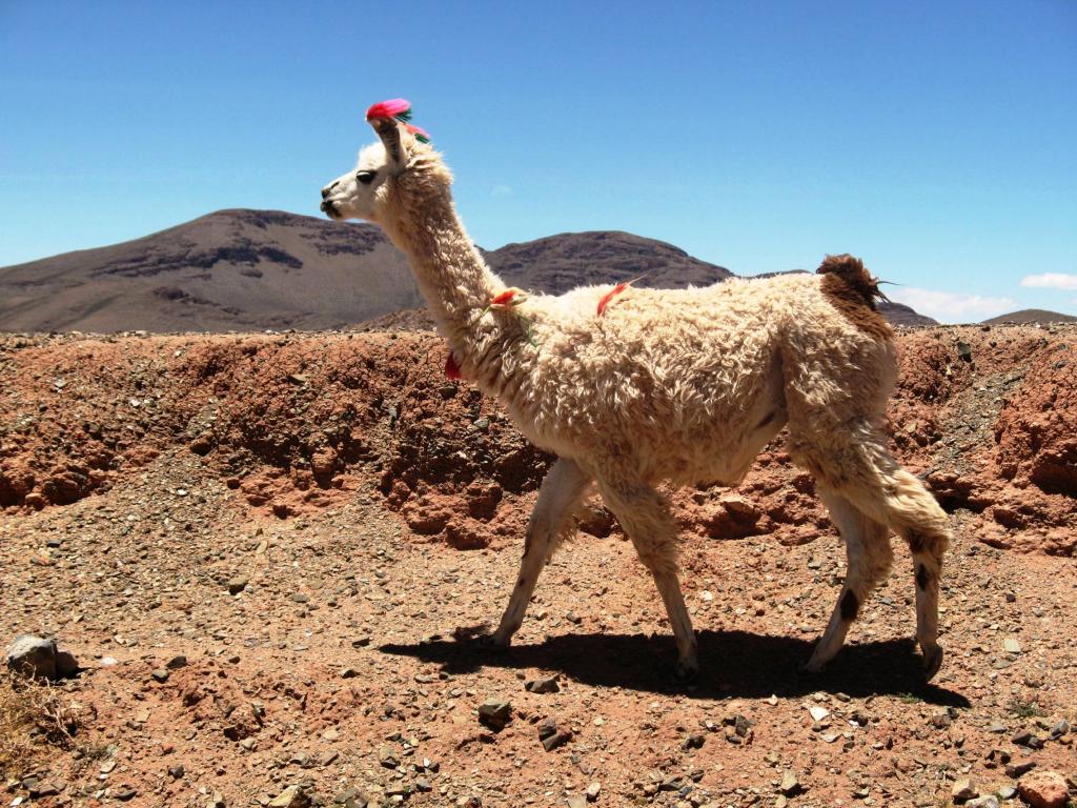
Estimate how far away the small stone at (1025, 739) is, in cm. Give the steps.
Edges: (1011, 735), (1043, 745)
Real span: about 19.6 cm
Apparent span = sqrt((1043 - 1011)^2 + (745 - 735)^2) = 34 px
Focal length: about 850 px
Depth = focal length * real span / apparent span = 850 * 19.6 / 34 = 490.0 cm
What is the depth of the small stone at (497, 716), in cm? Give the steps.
Edges: (477, 715), (512, 715)
Real span: about 21.9 cm
Apparent span = 512 - 477 = 35 px
Depth = focal length * real span / apparent span = 850 * 21.9 / 35 = 531.9 cm
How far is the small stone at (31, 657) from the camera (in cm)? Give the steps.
Edges: (5, 656), (58, 656)
Real span: about 35.3 cm
Apparent span = 58 - 5 = 53 px
Depth = focal length * real span / apparent span = 850 * 35.3 / 53 = 566.1 cm
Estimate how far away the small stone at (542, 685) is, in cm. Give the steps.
Edges: (524, 687), (559, 683)
Real span: about 24.1 cm
Apparent span = sqrt((559 - 524)^2 + (687 - 683)^2) = 35 px
Depth = focal length * real span / apparent span = 850 * 24.1 / 35 = 585.3 cm
